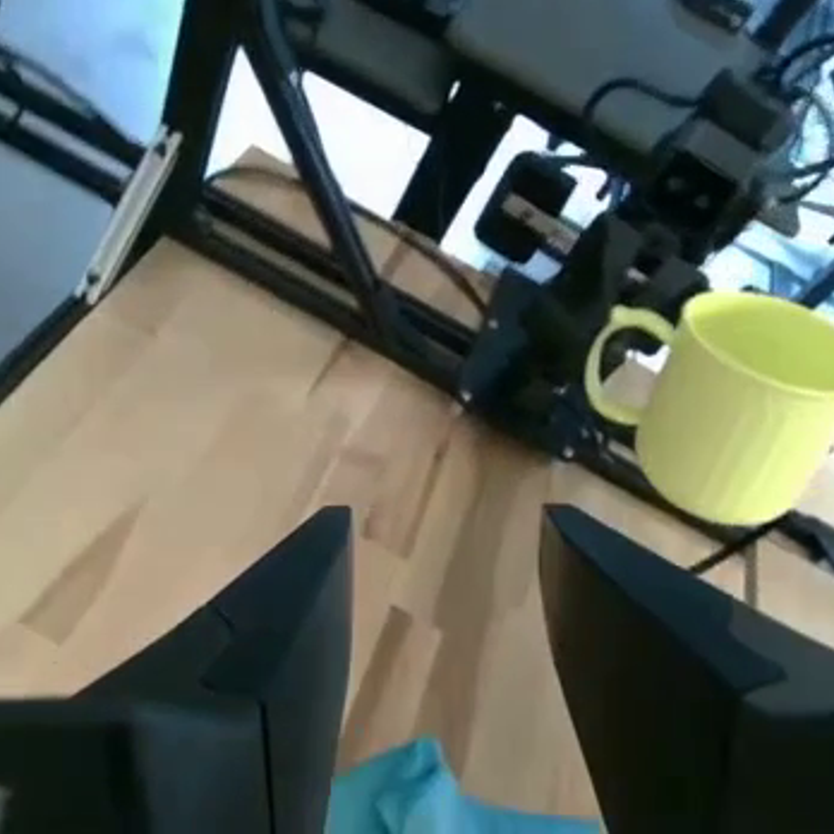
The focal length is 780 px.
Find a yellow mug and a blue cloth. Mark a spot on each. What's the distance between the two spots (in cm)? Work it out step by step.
Yellow mug: at (717, 466), depth ≈ 36.7 cm
Blue cloth: at (399, 796), depth ≈ 48.3 cm
Difference in the image plane ≈ 26.3 cm
Depth difference = 48.3 - 36.7 = 11.6 cm
Straight-line distance = sqrt(difference in the image plane^2 + depth difference^2) = sqrt(26.3^2 + 11.6^2) = 28.7 cm
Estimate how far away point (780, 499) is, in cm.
37.1
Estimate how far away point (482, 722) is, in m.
0.55
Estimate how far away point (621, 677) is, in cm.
7.8
